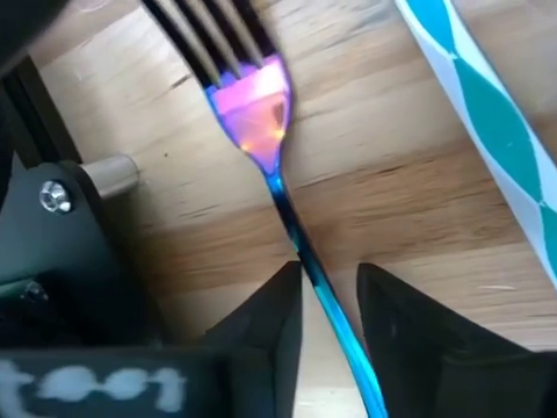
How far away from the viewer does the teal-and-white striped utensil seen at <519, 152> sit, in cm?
7.7
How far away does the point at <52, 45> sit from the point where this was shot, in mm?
118
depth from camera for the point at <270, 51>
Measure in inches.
3.6
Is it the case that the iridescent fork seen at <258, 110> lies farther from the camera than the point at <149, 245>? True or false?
false
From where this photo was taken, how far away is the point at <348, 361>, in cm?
11.2
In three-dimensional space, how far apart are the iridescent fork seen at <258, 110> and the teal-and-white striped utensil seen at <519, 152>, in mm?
61
